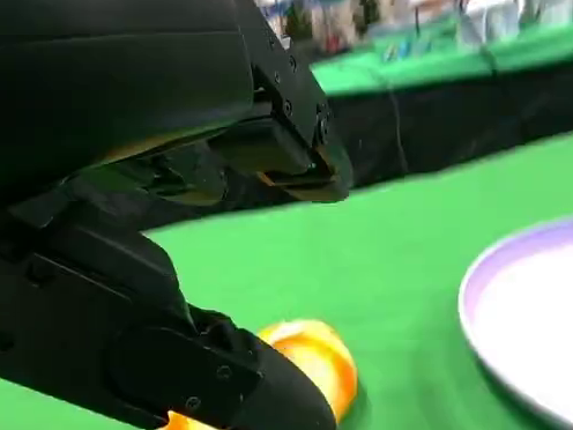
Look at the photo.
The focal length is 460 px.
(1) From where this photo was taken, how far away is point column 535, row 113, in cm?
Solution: 83.7 cm
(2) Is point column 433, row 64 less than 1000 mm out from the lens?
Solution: yep
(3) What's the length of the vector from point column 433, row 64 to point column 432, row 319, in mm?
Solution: 630 mm
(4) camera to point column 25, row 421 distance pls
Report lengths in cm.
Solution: 28.5 cm
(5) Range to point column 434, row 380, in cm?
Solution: 24.1 cm
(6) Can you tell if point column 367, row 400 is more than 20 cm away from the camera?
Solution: yep
